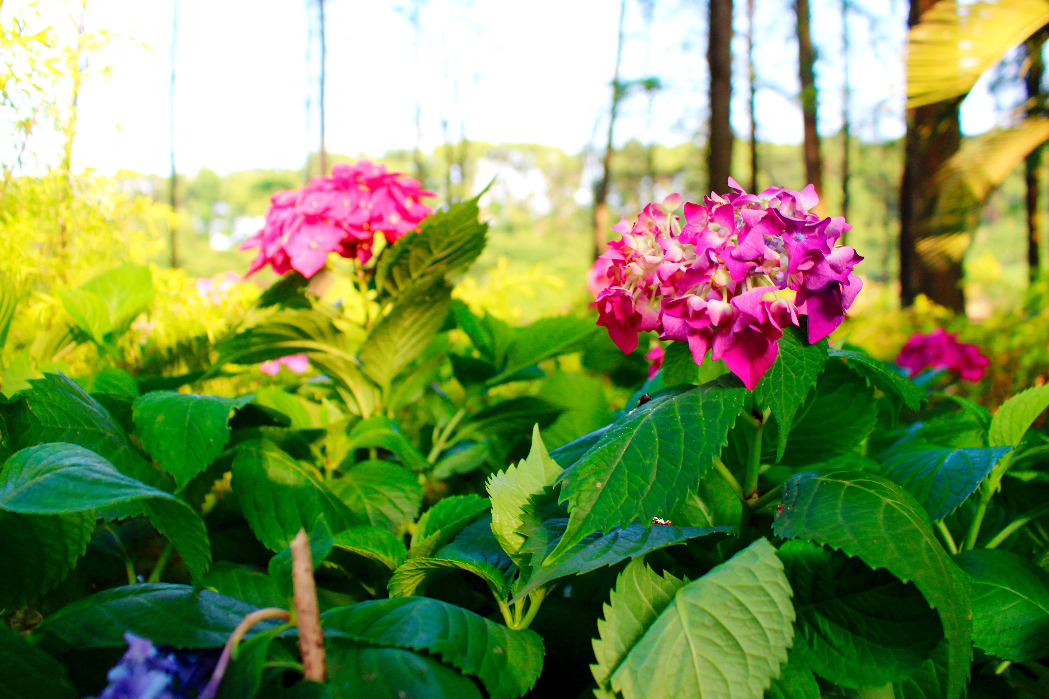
Input: Do you know how wide the magenta hydrangea bloom near [727, 275] is?
Output: 16.2 cm
Input: Width of the green stem near [753, 462] please.
Output: 0.8 cm
Input: For the wooden stick near [307, 609] and the large green leaf near [149, 618], whose distance to the camera is larger?
Output: the large green leaf
